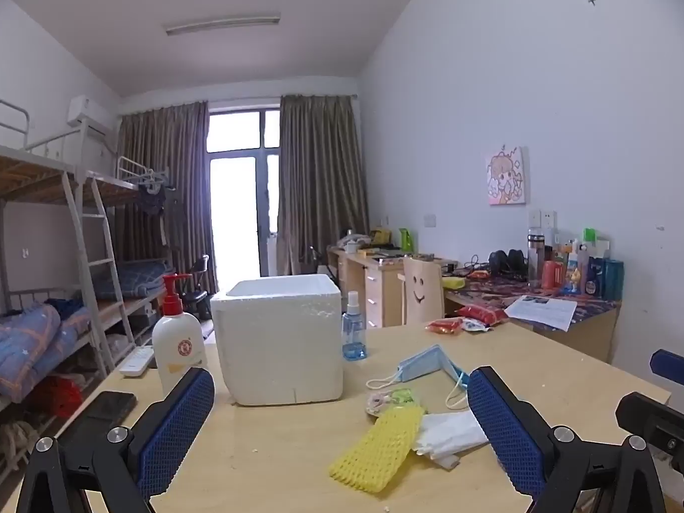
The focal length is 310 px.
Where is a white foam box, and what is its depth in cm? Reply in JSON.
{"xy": [277, 327], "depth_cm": 39.4}
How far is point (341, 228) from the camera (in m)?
3.886
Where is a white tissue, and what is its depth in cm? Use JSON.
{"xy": [443, 434], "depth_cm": 29.7}
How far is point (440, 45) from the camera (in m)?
1.713
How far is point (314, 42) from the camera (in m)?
2.731
